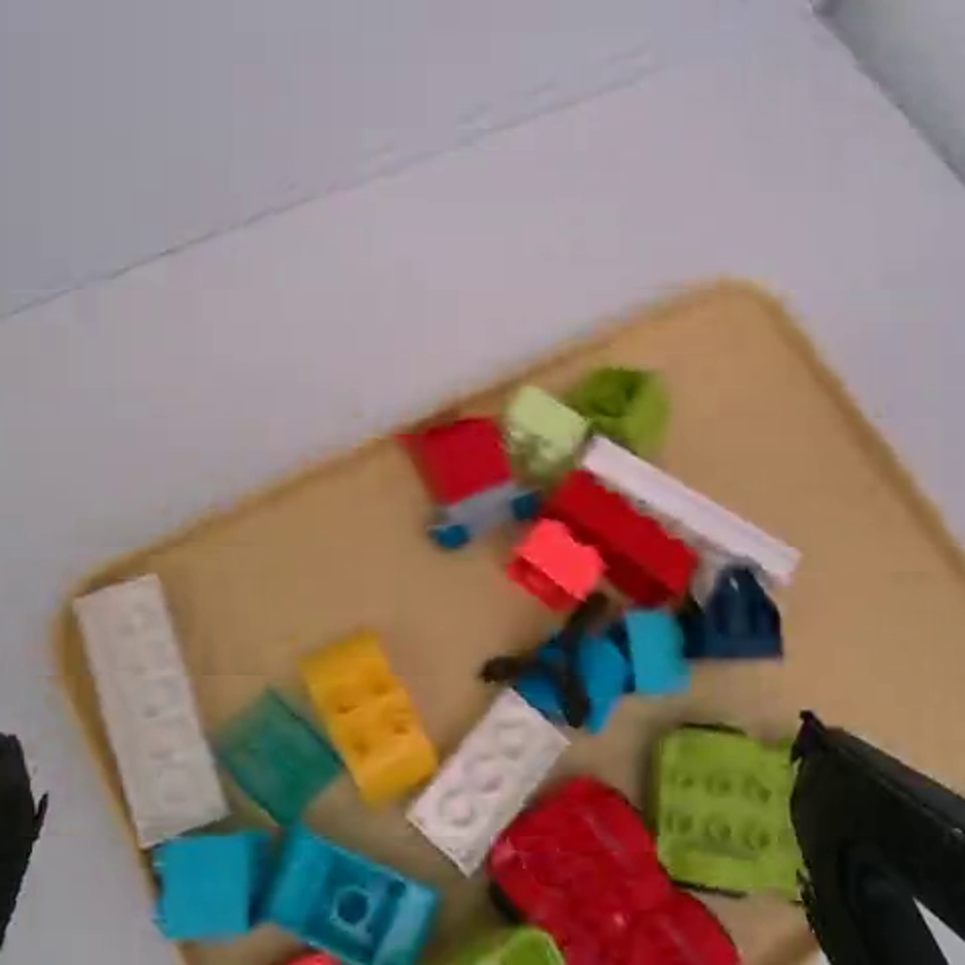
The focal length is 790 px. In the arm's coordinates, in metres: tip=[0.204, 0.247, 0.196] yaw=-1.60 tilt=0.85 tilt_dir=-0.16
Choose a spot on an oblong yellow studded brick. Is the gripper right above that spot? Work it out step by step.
Oblong yellow studded brick: pixel (370, 712)
Going straight down, the gripper lands at: (332, 797)
Offset right in the image ≈ 0.013 m
Offset up in the image ≈ 0.030 m
Image right, in the arm's axes = (cos(yaw), sin(yaw)) = (cos(-1.60), sin(-1.60)) = (-0.029, -1.000)
Image up, in the arm's axes = (-sin(yaw), cos(yaw)) = (1.000, -0.029)
Move = offset right × image right + offset up × image up = 0.013 × (-0.029, -1.000) + 0.030 × (1.000, -0.029) = (0.030, -0.014) m
New position = tip + move = (0.204, 0.247) + (0.030, -0.014) = (0.234, 0.233) m
Length of the move = √(0.030² + (-0.014)²) = 0.033 m
Lined up (within 0.02 m)? 0.033 ≥ 0.02, so no
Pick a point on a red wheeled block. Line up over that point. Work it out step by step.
Red wheeled block: pixel (604, 877)
Going straight down, the gripper lands at: (332, 797)
Offset right in the image ≈ 0.099 m
Offset up in the image ≈ -0.028 m
Image right, in the arm's axes = (cos(yaw), sin(yaw)) = (cos(-1.60), sin(-1.60)) = (-0.029, -1.000)
Image up, in the arm's axes = (-sin(yaw), cos(yaw)) = (1.000, -0.029)
Move = offset right × image right + offset up × image up = 0.099 × (-0.029, -1.000) + (-0.028) × (1.000, -0.029) = (-0.031, -0.098) m
New position = tip + move = (0.204, 0.247) + (-0.031, -0.098) = (0.173, 0.149) m
Length of the move = √((-0.031)² + (-0.098)²) = 0.103 m
Lined up before moving (within 0.02 m)? 0.103 ≥ 0.02, so no
